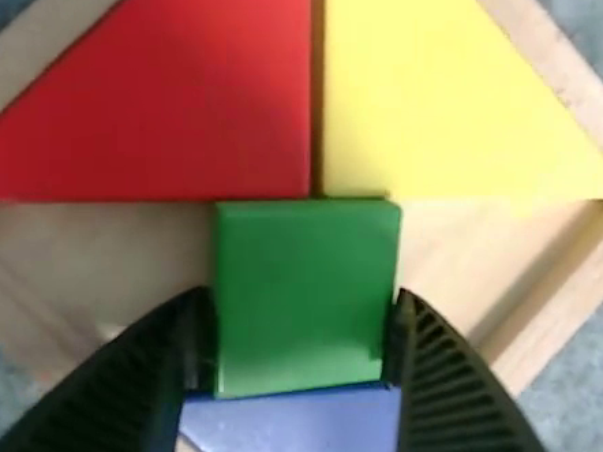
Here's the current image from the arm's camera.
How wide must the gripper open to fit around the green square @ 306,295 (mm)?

33 millimeters.

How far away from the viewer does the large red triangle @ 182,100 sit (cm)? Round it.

11 centimeters.

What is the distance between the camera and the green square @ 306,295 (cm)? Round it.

11 centimeters.

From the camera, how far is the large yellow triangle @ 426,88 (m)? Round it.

0.12 meters.

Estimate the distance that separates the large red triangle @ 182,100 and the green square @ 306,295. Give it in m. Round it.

0.04 meters.

